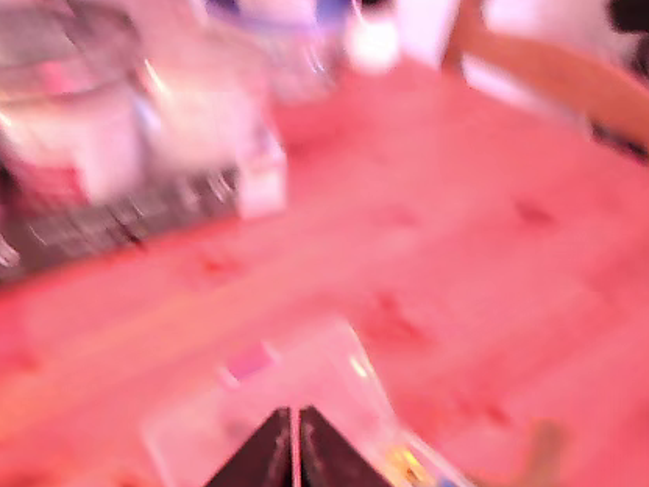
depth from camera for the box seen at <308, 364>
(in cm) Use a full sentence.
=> The distance from the camera to the box seen at <308, 364> is 37.0 centimetres.
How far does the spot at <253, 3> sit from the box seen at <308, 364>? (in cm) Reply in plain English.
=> Straight-line distance, the box seen at <308, 364> to the spot at <253, 3>: 41.8 centimetres.
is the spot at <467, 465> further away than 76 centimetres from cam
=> no
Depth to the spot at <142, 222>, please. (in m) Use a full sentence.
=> The estimated depth of the spot at <142, 222> from the camera is 0.490 metres.
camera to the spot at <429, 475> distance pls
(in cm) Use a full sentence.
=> Seen from the camera, the spot at <429, 475> lies at a depth of 36.1 centimetres.
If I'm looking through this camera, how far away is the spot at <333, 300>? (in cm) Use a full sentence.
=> Looking through the camera, the spot at <333, 300> is about 48.2 centimetres away.
